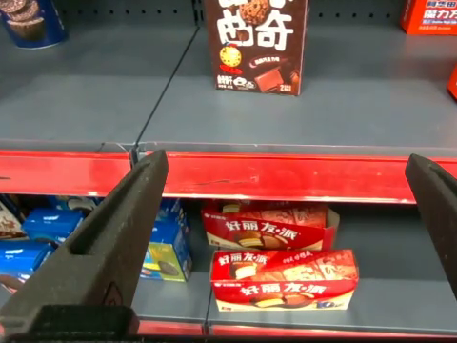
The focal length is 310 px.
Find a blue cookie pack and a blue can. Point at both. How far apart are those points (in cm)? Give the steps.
Blue cookie pack: pixel (49, 225), depth ≈ 51.3 cm
Blue can: pixel (30, 18), depth ≈ 39.3 cm
Difference in the image plane ≈ 29.2 cm
Depth difference = 51.3 − 39.3 = 12.0 cm
Straight-line distance = √(difference in the image plane² + depth difference²) = √(29.2² + 12.0²) = 31.6 cm
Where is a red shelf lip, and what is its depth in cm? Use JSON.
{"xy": [261, 176], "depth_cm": 27.5}
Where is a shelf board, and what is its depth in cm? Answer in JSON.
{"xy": [403, 301], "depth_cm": 55.0}
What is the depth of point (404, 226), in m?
0.644
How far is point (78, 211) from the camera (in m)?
0.538
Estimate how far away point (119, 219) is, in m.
0.085
